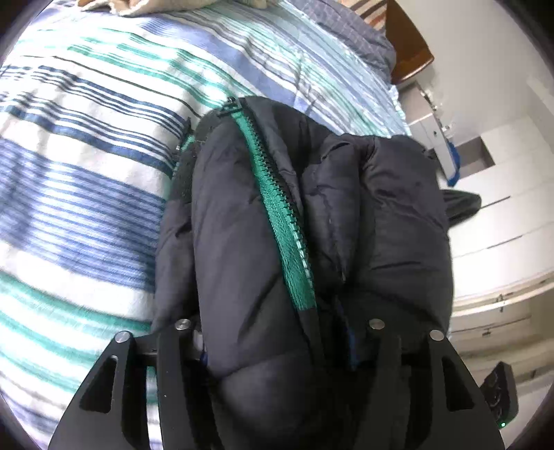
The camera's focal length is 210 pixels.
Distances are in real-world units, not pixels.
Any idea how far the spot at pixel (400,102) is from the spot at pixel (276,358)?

211.1 centimetres

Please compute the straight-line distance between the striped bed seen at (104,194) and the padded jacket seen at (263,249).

11.2 centimetres

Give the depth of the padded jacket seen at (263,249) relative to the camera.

8.1 centimetres

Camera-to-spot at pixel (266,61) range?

26.0 centimetres

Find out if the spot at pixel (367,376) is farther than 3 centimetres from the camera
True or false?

True

